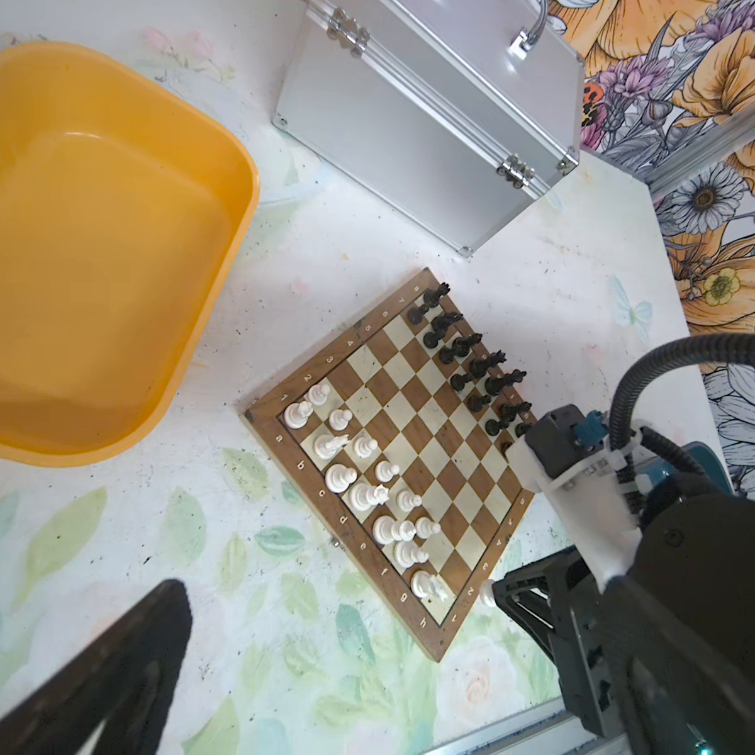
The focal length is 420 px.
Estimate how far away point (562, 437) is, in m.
0.242
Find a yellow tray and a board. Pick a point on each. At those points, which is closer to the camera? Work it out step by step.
Yellow tray: at (20, 263), depth ~ 28.1 cm
Board: at (389, 381), depth ~ 38.4 cm
Comparison: 28.1 < 38.4
Closer: yellow tray
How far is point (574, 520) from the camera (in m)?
0.233
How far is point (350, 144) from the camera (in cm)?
41.7
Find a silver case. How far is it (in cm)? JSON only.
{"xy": [419, 114], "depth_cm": 37.4}
